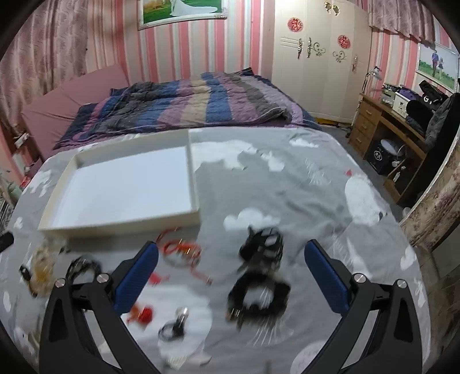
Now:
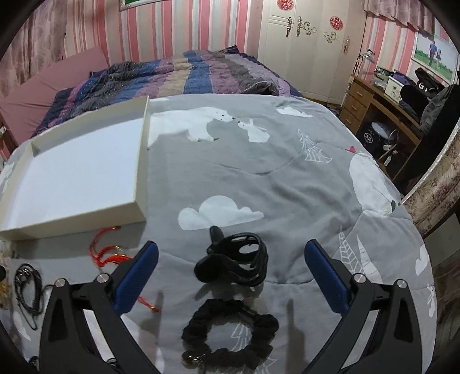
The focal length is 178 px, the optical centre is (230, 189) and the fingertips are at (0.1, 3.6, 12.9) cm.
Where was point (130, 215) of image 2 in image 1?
[189, 219]
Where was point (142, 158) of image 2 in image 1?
[192, 180]
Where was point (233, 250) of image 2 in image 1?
[262, 241]
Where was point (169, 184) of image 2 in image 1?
[214, 199]
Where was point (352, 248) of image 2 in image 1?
[342, 245]
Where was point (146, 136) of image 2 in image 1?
[192, 163]
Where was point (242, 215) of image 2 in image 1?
[266, 220]
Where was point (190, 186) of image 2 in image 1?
[230, 201]
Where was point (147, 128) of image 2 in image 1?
[191, 157]
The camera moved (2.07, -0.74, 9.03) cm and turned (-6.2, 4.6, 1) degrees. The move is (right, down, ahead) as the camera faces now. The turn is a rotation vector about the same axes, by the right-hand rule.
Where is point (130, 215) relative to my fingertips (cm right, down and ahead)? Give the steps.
Same point in image 1: (189, 219)
Lens distortion: too large to triangulate
Depth ~ 14.3 cm
Right of the camera ~ -9.1 cm
Down from the camera ~ 2.4 cm
Offset = (right, down, depth) - fingertips = (-9.1, 2.4, 14.3) - (0.1, 3.6, 12.9) = (-9.2, -1.2, 1.4) cm
Is that point where the fingertips would close? no
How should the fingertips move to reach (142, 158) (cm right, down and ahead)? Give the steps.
Same point in image 1: (192, 180)
Lens distortion: too large to triangulate
Depth ~ 18.5 cm
Right of the camera ~ -10.1 cm
Down from the camera ~ -3.5 cm
Offset = (right, down, depth) - fingertips = (-10.1, -3.5, 18.5) - (0.1, 3.6, 12.9) = (-10.2, -7.1, 5.6) cm
Is that point where the fingertips would close? no
